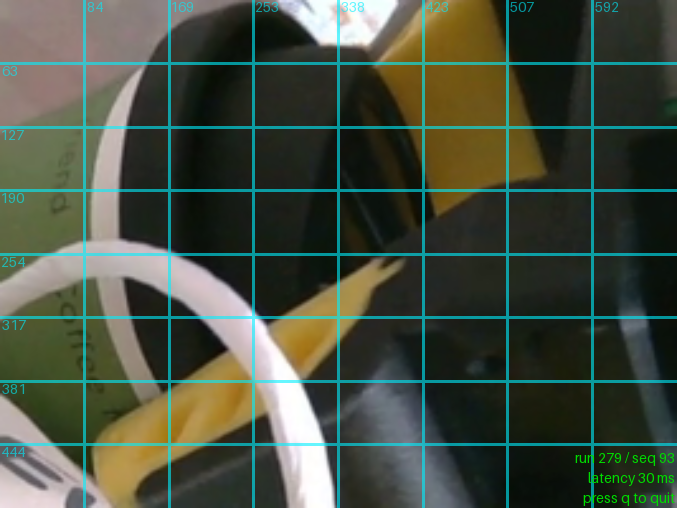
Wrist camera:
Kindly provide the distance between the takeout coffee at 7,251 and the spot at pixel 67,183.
Straight line: 15 mm.

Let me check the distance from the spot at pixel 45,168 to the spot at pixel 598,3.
I get 82 mm.

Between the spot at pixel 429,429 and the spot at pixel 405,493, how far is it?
6 mm

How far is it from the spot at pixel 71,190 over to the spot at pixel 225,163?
About 23 mm apart.

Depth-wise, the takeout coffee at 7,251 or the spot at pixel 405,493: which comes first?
The closer one is the spot at pixel 405,493.

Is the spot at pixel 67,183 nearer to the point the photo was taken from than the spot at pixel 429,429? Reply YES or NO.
NO.

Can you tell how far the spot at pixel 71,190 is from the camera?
About 124 mm.

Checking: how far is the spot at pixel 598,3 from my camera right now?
114 mm or so.

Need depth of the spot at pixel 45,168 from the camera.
Maybe 131 mm.

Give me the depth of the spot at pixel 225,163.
Somewhere near 125 mm.

